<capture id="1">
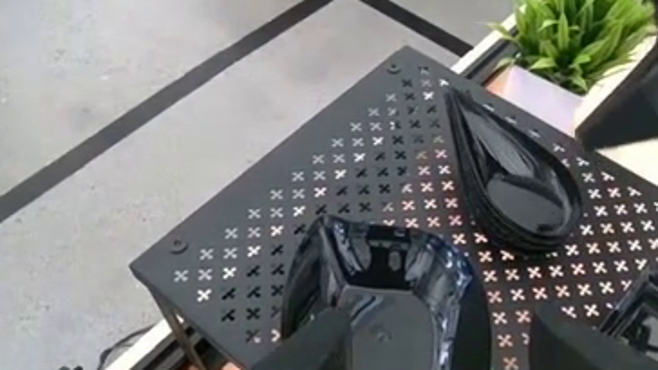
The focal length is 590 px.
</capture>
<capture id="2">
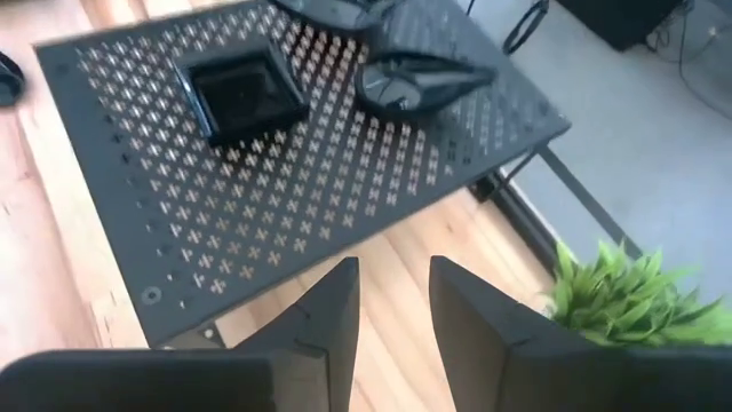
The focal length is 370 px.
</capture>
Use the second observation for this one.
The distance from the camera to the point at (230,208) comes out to 21.5 cm.
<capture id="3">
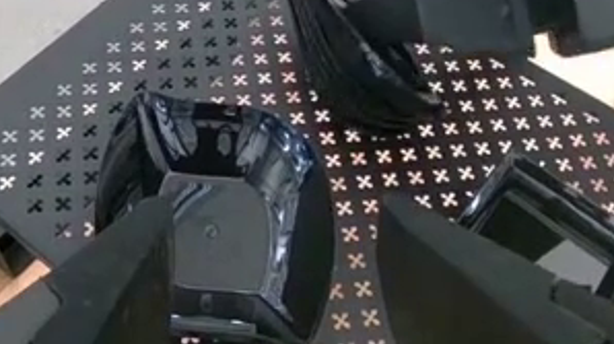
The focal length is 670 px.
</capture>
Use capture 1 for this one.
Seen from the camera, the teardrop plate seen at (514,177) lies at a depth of 27.8 cm.
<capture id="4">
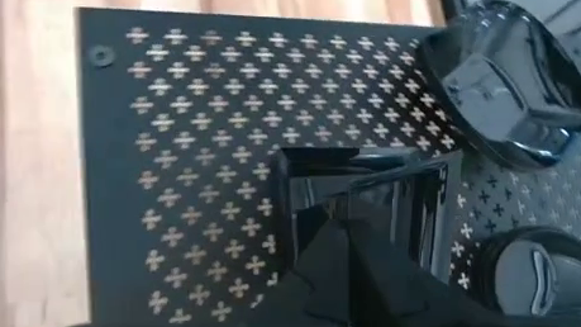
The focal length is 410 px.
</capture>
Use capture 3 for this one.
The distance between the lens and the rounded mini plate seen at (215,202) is 25.8 cm.
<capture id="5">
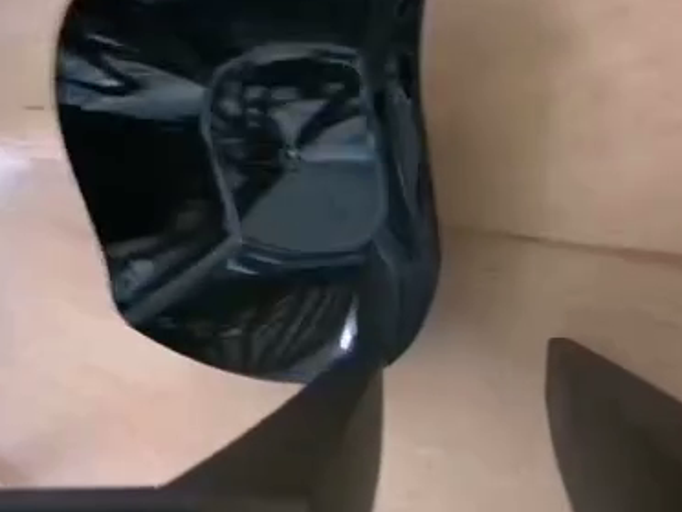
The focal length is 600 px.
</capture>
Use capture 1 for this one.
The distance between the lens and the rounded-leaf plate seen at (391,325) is 24.6 cm.
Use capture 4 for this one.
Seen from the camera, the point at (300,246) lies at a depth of 15.8 cm.
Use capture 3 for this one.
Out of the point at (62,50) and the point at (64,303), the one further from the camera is the point at (62,50).
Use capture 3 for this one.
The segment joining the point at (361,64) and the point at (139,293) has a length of 21.7 cm.
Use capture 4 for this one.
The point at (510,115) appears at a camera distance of 21.5 cm.
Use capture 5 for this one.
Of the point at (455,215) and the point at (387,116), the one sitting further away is the point at (455,215).
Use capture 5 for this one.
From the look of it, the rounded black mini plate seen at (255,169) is 10.5 cm from the camera.
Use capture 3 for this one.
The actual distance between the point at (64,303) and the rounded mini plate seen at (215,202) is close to 19.0 cm.
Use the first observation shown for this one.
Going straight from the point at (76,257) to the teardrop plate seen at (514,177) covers 134.3 cm.
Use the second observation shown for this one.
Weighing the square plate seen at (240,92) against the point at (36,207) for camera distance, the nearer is the square plate seen at (240,92).
